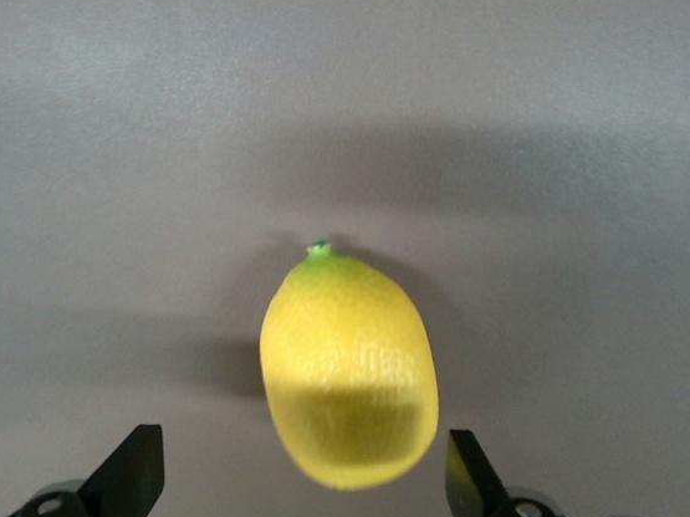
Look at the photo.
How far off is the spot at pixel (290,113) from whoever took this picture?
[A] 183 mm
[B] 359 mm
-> A
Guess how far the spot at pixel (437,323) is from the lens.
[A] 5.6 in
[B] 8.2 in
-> B
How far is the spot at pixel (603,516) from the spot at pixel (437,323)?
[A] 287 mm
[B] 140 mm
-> B
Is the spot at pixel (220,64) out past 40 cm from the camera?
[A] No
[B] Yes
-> A
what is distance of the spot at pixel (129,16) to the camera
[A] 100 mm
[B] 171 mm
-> B
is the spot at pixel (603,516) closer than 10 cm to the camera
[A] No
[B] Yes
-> A
